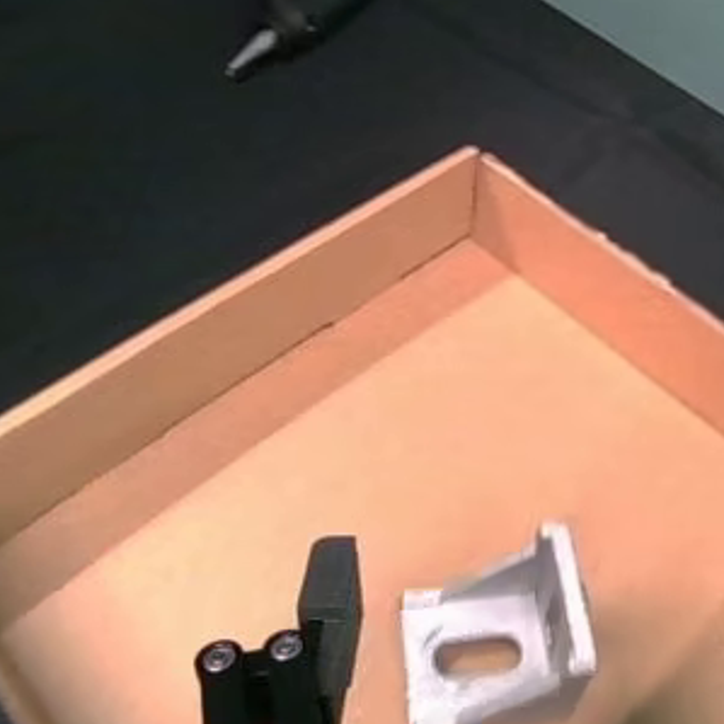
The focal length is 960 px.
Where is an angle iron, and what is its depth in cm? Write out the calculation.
Location: (495, 633)
Endpoints: (470, 580), (521, 708)
Span in the image = sqrt((521 - 470)^2 + (708 - 580)^2) = 138 px
Physical span: about 3.3 cm
Distance = focal length * physical span / span in the image = 960 * 3.3 / 138 = 23.0 cm
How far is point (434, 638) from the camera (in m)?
0.243
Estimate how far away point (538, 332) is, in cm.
32.5
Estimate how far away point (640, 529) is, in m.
0.279
